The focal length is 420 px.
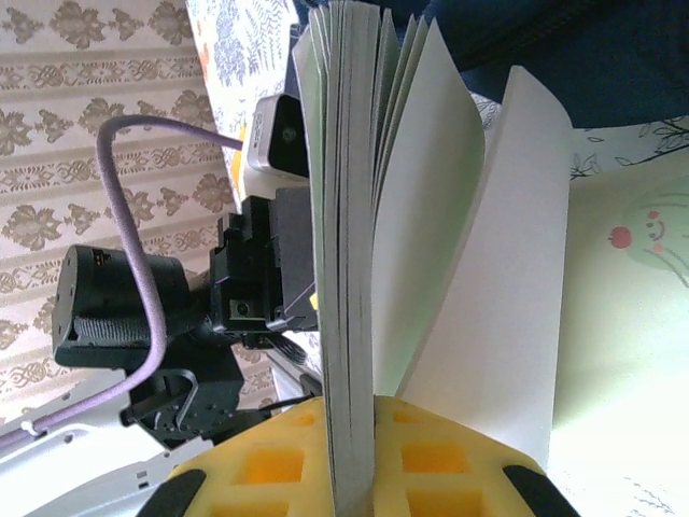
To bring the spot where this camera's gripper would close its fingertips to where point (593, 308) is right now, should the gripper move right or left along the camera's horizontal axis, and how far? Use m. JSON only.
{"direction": "right", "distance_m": 0.094}

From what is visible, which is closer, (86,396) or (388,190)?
(388,190)

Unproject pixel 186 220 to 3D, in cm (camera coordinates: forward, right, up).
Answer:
(72.0, -27.6, 6.5)

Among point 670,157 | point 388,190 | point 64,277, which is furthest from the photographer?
point 64,277

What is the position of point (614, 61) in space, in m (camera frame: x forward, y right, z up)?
(0.138, 0.089, 0.065)

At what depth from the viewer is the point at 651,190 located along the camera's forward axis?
141 mm

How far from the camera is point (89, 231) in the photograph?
656mm

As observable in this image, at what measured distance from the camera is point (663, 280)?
0.141m

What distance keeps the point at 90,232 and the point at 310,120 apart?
0.711 metres

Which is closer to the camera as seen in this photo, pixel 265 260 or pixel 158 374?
pixel 265 260

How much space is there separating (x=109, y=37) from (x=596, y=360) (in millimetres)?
782

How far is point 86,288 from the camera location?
0.213m

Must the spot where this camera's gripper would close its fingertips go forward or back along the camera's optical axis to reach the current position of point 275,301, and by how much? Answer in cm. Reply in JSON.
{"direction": "forward", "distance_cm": 11.0}

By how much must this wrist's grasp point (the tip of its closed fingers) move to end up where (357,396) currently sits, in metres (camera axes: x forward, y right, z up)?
(-0.029, 0.000, 0.014)

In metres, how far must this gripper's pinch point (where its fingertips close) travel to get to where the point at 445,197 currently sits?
0.064

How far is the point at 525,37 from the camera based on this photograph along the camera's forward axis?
15.2cm

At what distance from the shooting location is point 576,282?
16.4cm

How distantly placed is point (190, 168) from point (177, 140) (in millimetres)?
50

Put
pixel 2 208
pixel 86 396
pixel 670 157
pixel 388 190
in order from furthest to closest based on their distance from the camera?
pixel 2 208
pixel 86 396
pixel 670 157
pixel 388 190

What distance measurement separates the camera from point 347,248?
2.57 inches

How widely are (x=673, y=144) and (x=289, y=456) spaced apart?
14.7 cm

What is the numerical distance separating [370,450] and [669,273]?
13.0 cm

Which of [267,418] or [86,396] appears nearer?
[86,396]

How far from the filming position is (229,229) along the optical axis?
8.34 inches

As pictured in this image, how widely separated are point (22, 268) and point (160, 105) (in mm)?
330

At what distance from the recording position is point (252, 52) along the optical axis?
442 mm

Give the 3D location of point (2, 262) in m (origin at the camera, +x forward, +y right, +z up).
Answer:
(0.608, -0.505, -0.006)
